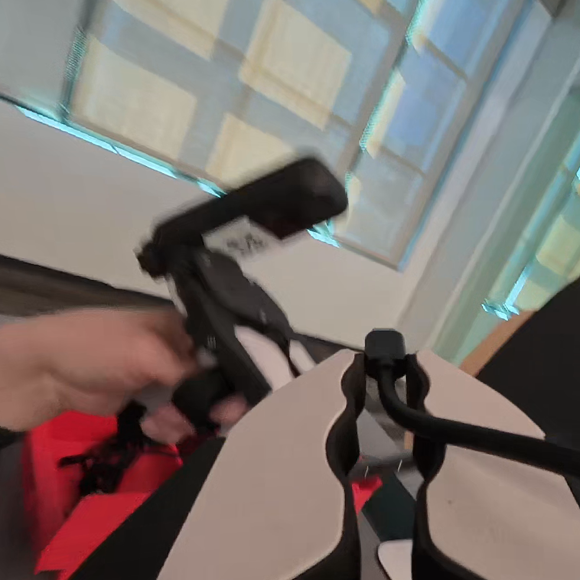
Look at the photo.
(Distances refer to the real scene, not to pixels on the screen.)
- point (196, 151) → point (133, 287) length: 0.9 m
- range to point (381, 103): 3.3 m
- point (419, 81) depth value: 3.3 m
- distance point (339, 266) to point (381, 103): 1.1 m
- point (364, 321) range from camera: 3.8 m
